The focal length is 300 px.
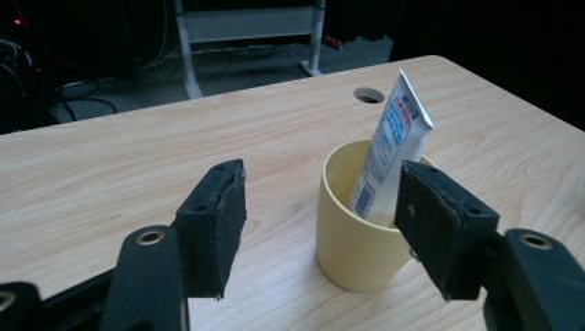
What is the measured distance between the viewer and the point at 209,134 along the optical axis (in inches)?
14.90

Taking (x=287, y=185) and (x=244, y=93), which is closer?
(x=287, y=185)

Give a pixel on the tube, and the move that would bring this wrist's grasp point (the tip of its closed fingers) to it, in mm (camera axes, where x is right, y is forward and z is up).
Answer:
(389, 156), offset (49, 68, 13)

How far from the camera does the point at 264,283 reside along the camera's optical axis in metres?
0.247

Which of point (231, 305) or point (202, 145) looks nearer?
point (231, 305)

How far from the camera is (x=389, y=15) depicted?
2.318m

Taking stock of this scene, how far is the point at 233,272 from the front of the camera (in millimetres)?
252

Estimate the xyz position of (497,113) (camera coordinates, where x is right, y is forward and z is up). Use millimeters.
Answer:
(323, 470, 82)

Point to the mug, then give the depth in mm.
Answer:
(359, 228), 180 mm

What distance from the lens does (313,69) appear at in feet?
6.003

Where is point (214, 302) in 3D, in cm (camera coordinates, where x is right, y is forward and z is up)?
(-6.1, 23.2, -10.7)

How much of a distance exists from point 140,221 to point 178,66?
1723mm

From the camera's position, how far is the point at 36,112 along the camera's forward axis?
1257 millimetres

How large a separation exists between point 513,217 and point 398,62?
1.199 ft

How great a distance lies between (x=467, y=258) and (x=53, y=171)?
384mm

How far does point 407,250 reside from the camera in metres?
0.188

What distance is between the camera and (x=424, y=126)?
15.4 cm

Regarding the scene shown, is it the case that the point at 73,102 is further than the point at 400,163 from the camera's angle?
Yes

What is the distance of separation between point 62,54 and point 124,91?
1.147 ft
